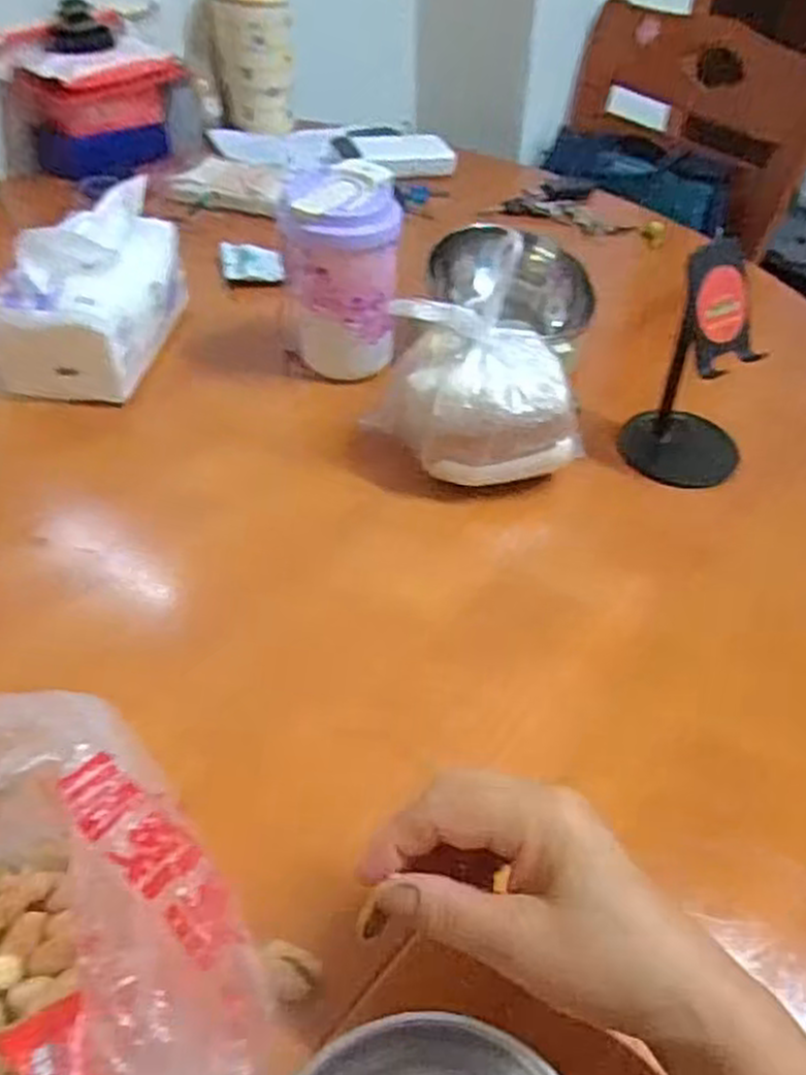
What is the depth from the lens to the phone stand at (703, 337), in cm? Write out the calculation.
Edge pixels: (738, 245), (642, 477)
Real size across the view ≈ 18.6 cm
Size in pixels = √((738 − 642)² + (477 − 245)²) = 251 px
Focal length ≈ 800 px
Depth = focal length × real size / size in pixels = 800 × 18.6 / 251 = 59.3 cm
